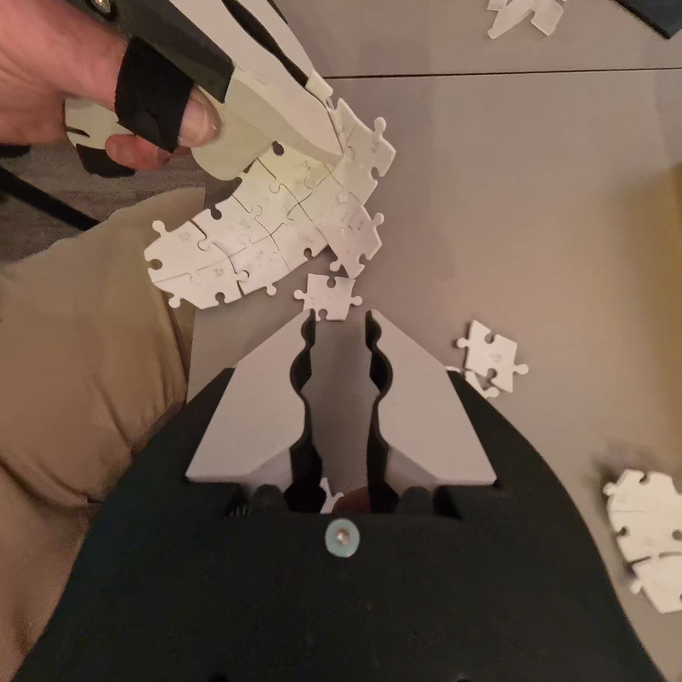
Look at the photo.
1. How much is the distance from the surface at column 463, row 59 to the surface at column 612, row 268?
About 16.5 cm
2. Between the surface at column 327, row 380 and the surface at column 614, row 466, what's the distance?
About 16.0 cm
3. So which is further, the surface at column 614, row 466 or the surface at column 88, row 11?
The surface at column 614, row 466
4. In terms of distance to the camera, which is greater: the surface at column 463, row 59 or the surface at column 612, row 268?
The surface at column 463, row 59
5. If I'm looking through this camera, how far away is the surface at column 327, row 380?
About 16.7 cm
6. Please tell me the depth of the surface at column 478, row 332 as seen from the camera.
About 16.0 cm
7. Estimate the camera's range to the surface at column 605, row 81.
About 17.1 cm
